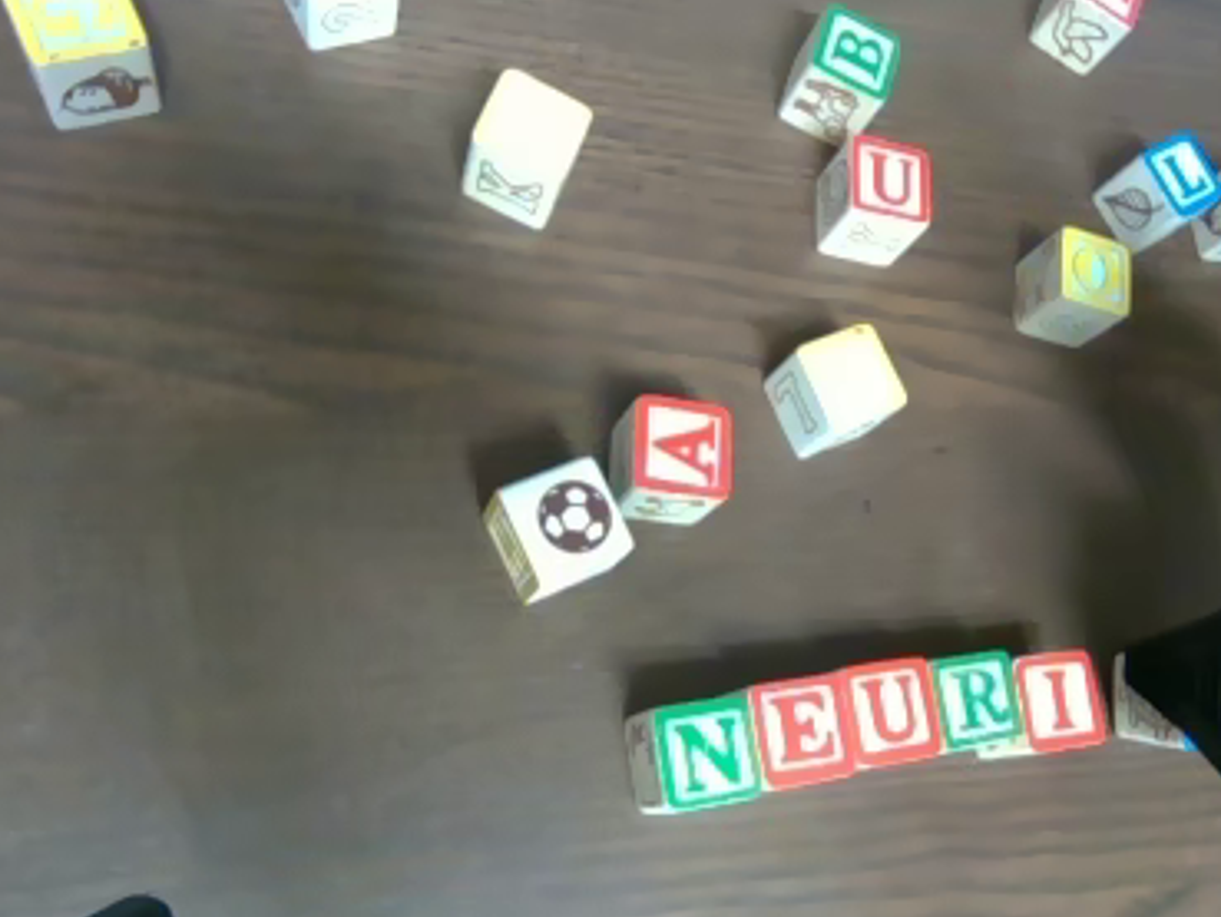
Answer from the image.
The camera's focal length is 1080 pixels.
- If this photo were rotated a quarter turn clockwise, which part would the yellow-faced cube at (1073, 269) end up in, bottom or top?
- Bottom.
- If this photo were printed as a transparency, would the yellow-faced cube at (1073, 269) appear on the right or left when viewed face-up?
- Right.
